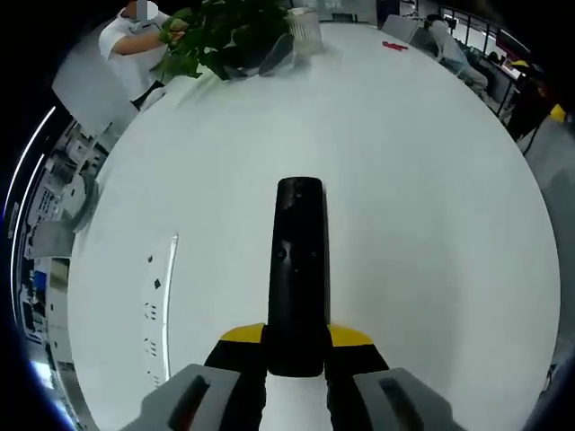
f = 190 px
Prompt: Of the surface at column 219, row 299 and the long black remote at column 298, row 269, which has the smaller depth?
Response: long black remote at column 298, row 269

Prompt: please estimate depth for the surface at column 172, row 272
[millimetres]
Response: 166

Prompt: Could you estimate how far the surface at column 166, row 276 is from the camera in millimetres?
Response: 165

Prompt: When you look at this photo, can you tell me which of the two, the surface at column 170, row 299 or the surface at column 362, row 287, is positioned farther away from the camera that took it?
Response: surface at column 170, row 299

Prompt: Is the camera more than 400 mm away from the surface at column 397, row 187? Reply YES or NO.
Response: NO

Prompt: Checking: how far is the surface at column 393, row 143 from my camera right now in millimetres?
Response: 178

